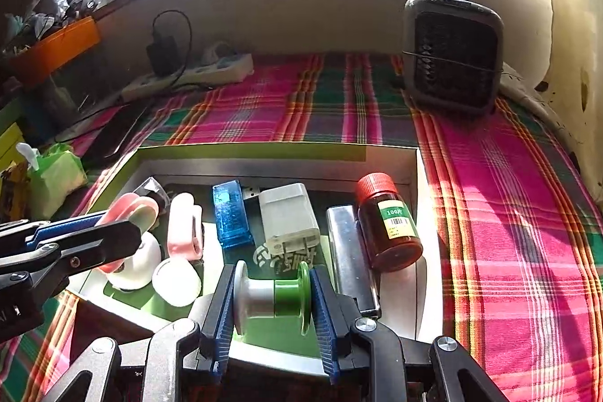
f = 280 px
The white charger at 291,228 has a width of 3 centimeters.
The distance between the lens and the red-capped amber bottle at 388,228 is 14 centimeters.
The red-capped amber bottle at 388,228 lies at a distance from the white charger at 291,228 of about 6 centimeters.
